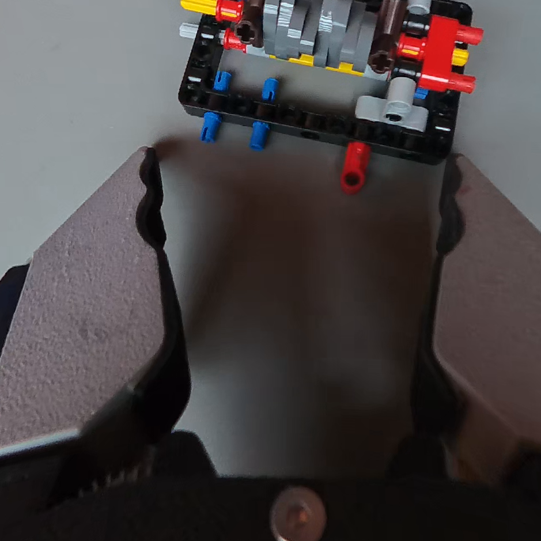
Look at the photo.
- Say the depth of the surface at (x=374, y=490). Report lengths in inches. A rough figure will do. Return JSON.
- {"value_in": 2}
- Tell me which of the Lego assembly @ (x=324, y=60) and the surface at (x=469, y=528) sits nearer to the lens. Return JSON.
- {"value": "surface at (x=469, y=528)"}
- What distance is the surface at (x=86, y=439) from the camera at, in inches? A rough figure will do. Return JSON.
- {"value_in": 3}
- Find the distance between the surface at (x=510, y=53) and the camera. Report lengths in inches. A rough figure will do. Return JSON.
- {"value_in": 6}
